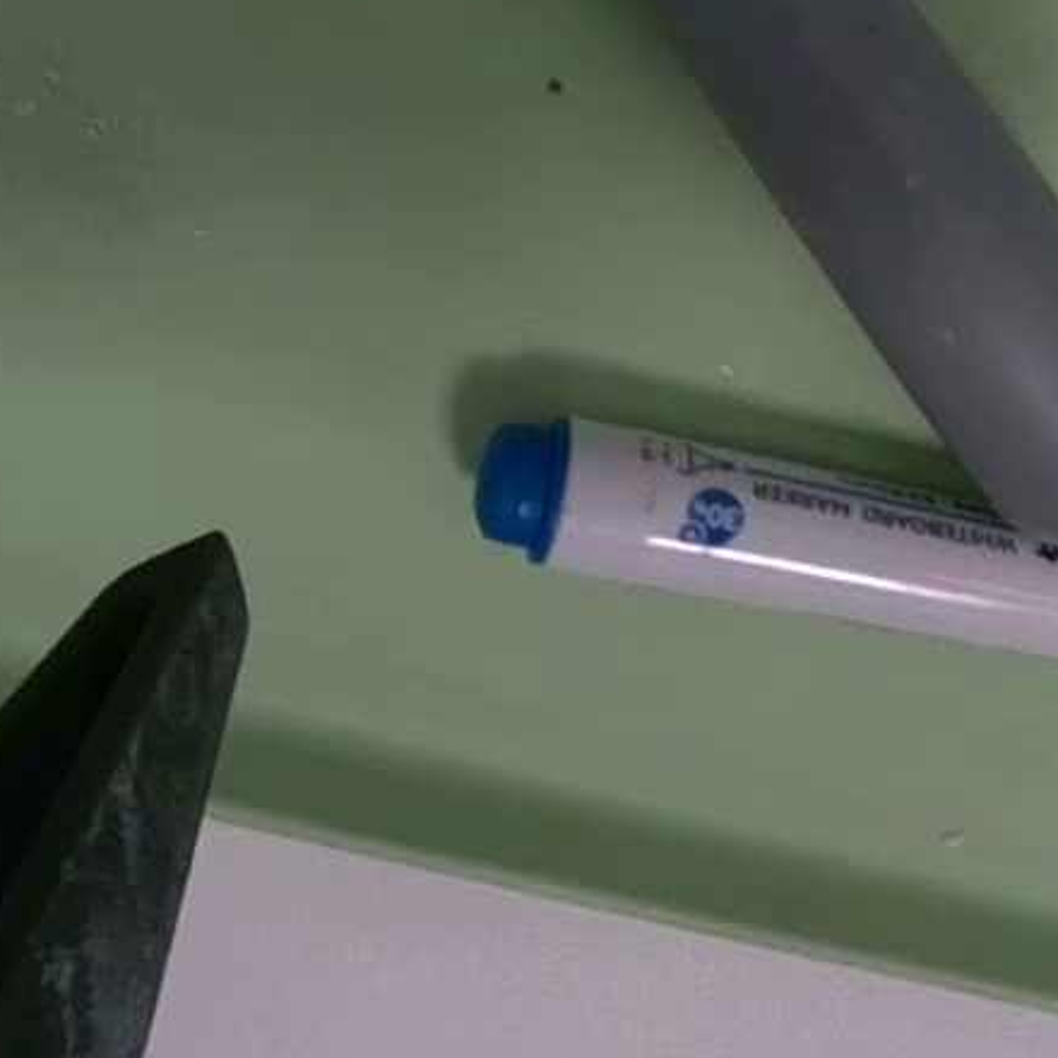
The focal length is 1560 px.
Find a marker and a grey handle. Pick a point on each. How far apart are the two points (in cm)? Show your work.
Marker: pixel (657, 510), depth ~ 16.0 cm
Grey handle: pixel (902, 181), depth ~ 14.5 cm
Difference across the image ~ 3.8 cm
Depth difference = 16.0 - 14.5 = 1.5 cm
Total distance = sqrt(difference across the image**2 + depth difference**2) = sqrt(3.8**2 + 1.5**2) = 4.1 cm
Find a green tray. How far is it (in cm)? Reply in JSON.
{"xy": [102, 157], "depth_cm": 15.1}
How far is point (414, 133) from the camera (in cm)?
15.5
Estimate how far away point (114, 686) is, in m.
0.103
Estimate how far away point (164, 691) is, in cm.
10.6
